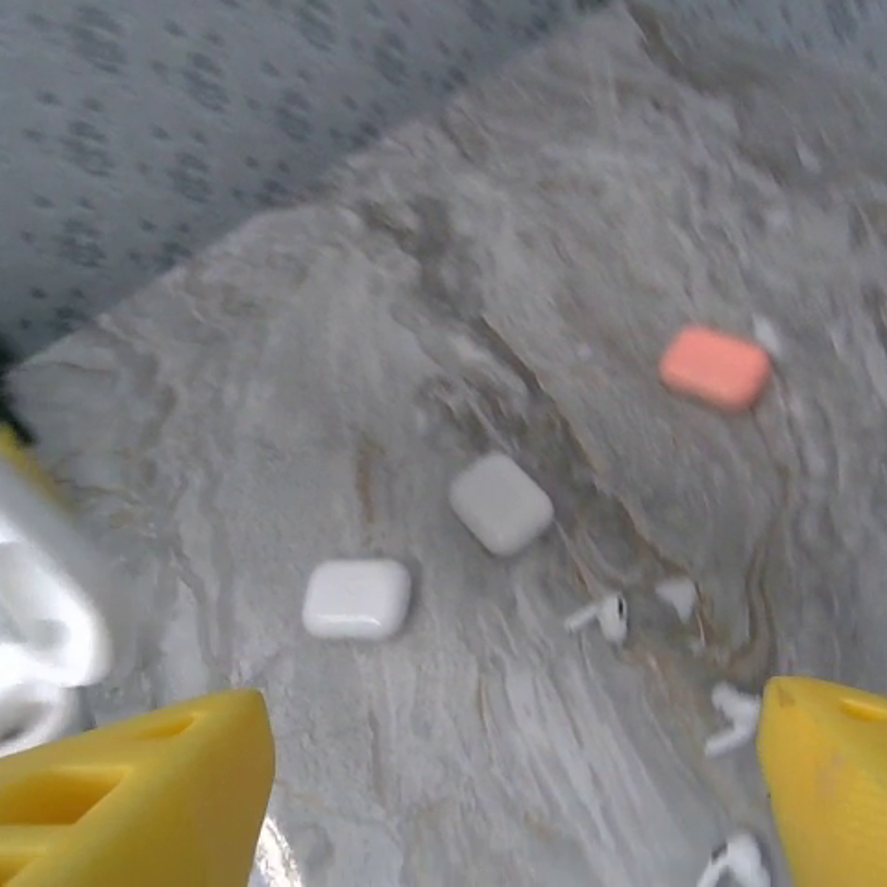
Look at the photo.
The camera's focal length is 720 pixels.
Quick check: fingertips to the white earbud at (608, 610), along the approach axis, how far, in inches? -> 8.6 inches
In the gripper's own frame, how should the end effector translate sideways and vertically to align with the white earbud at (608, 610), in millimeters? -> Right by 50 millimeters, down by 155 millimeters
